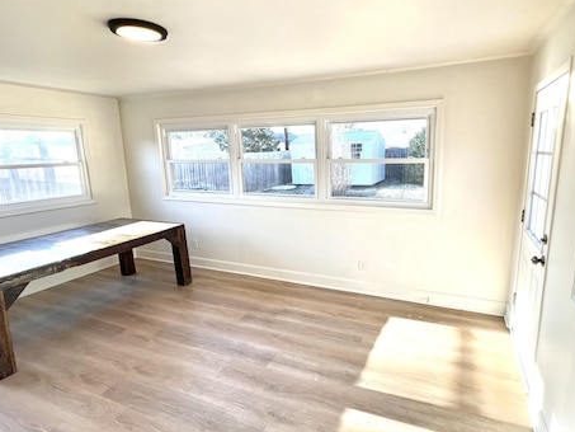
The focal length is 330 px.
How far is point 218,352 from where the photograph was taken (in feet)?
9.01

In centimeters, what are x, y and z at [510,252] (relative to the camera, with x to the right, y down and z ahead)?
(206, 33, 280)

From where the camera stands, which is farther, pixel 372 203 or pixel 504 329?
pixel 372 203

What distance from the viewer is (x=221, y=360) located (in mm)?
2647

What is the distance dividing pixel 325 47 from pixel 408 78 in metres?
1.01

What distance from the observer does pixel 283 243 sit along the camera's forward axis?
4.01m

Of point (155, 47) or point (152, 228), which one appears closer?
point (155, 47)

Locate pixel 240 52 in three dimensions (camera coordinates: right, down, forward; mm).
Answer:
(-342, -1256, 2566)

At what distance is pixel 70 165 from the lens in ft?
14.8

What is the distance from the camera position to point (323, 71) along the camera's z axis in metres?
3.13

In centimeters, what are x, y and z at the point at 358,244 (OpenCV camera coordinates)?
(80, 31, 353)

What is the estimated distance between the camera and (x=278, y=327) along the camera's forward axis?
3.06 metres

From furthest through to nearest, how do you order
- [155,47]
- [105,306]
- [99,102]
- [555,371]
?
[99,102]
[105,306]
[155,47]
[555,371]

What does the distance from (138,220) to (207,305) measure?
66.7 inches

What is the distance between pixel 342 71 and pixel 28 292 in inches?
168

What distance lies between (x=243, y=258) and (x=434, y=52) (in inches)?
124

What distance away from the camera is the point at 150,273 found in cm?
458

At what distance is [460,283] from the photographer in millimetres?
3079

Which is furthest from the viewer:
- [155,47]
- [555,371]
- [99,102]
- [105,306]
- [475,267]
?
[99,102]

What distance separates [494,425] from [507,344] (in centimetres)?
92

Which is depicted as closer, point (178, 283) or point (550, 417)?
point (550, 417)

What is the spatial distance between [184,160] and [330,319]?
115 inches

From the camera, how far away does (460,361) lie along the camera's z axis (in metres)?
2.37
